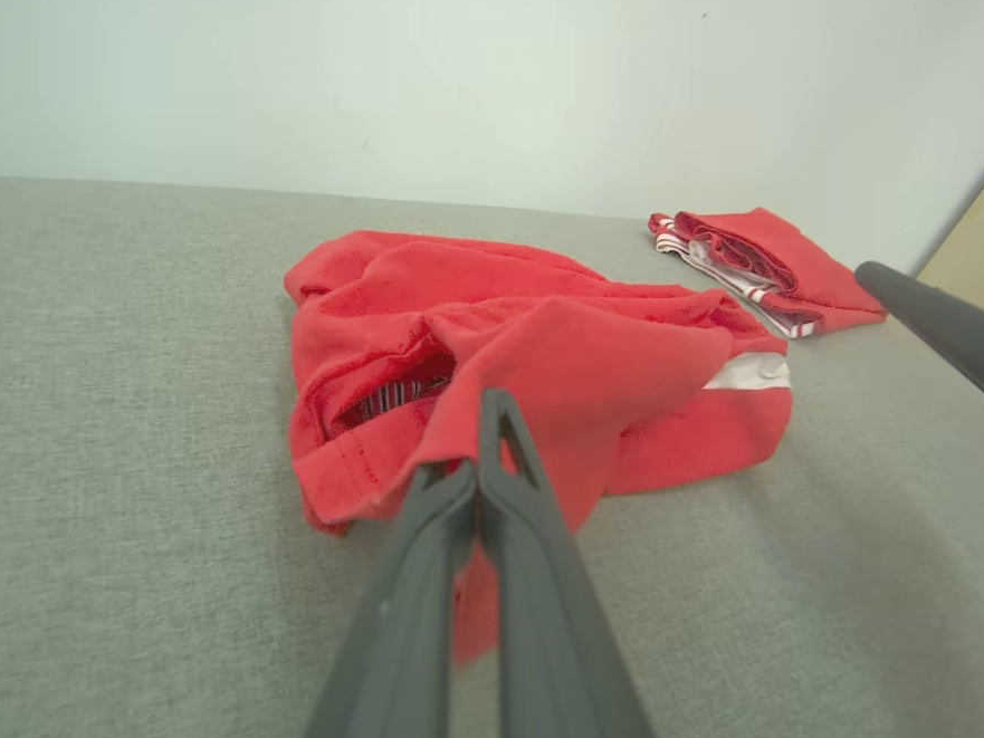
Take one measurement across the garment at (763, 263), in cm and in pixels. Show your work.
Physical size ≈ 17.0 cm
Opposite edges: (689, 213), (855, 325)
Size in pixels = √((855 − 689)² + (325 − 213)²) = 200 px
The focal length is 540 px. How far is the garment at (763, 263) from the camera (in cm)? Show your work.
Distance from the camera = focal length × physical size ÷ size in pixels = 540 × 17.0 ÷ 200 = 45.9 cm
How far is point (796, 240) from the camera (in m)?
0.486
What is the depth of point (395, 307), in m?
0.236
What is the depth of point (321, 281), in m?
0.239
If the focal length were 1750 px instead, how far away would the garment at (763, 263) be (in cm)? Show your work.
Distance from the camera = focal length × physical size ÷ size in pixels = 1750 × 17.0 ÷ 200 = 148.8 cm
